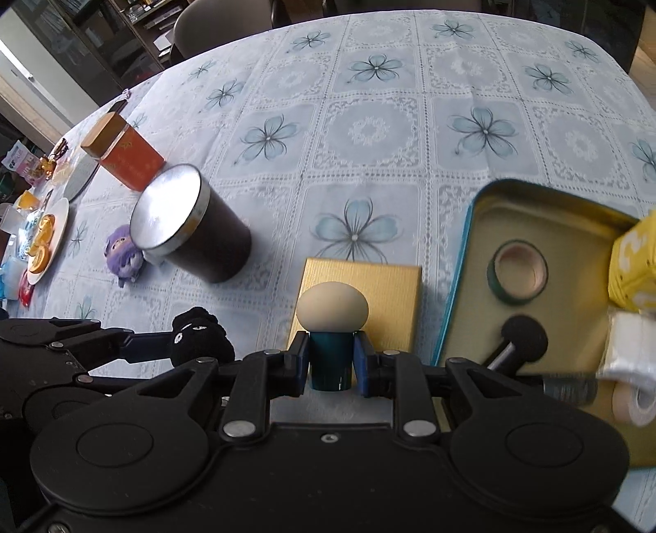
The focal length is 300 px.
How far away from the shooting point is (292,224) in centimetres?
29.0

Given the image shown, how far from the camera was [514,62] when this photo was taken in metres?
0.306

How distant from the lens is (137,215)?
0.735 feet

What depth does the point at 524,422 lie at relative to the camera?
0.052m

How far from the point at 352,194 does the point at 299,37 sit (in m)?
0.408

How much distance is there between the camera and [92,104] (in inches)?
68.33

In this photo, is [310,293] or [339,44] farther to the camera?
[339,44]

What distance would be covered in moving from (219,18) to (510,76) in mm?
1110

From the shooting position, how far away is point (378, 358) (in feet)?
0.349

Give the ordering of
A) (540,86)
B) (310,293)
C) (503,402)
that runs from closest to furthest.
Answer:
(503,402)
(310,293)
(540,86)

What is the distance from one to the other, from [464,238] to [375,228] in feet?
0.276

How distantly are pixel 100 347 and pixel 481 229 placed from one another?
291 millimetres

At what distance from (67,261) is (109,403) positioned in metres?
0.554

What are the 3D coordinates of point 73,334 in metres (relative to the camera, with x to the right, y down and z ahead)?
(-0.158, 0.041, 0.136)

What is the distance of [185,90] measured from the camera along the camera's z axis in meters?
0.490

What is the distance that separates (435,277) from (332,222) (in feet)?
0.345

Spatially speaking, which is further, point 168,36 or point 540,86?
point 168,36

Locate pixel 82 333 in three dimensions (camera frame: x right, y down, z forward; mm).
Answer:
(-155, 41, 142)

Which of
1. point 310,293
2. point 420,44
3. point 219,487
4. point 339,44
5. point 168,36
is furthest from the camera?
point 168,36

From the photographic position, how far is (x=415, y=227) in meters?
0.255

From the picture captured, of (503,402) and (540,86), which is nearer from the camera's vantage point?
(503,402)

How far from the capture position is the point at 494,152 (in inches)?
10.31

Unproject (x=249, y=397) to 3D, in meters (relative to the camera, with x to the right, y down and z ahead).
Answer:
(-0.020, 0.033, 0.070)
